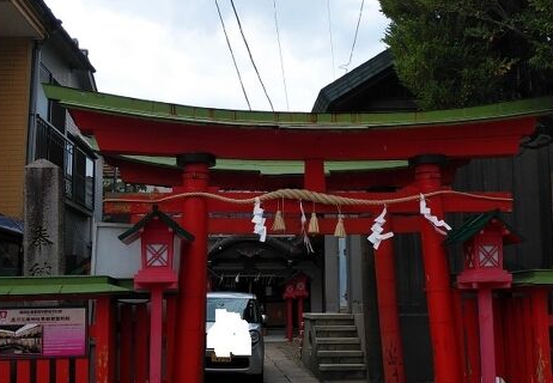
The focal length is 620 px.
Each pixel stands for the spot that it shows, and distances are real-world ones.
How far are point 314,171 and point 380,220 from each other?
1079 millimetres

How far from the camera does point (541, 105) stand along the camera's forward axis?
7.76m

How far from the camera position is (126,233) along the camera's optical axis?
6812mm

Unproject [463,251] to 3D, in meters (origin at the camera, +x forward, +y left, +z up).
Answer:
(7.65, -2.33, -0.75)

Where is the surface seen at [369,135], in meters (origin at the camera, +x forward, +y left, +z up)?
(7.97, -1.19, 0.71)

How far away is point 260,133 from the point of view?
786 cm

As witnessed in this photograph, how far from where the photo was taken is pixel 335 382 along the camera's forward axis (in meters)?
12.5

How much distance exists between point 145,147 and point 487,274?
14.5 feet

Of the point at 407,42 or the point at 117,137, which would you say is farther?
the point at 407,42

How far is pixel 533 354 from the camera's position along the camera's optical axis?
730cm

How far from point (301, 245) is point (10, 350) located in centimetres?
1677

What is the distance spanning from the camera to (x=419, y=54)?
29.1 ft

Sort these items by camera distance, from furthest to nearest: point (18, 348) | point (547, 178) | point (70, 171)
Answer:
point (70, 171) → point (547, 178) → point (18, 348)

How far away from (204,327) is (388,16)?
18.9ft

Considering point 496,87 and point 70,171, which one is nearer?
point 496,87

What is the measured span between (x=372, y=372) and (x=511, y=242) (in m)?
4.42

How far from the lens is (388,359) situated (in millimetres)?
10030

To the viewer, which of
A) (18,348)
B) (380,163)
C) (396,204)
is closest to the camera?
(18,348)

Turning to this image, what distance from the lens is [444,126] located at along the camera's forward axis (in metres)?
7.87

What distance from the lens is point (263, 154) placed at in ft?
26.4

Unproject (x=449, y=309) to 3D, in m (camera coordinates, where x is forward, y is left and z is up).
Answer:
(7.72, -2.18, -1.48)

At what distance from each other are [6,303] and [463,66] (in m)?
6.80

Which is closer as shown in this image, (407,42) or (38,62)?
(407,42)
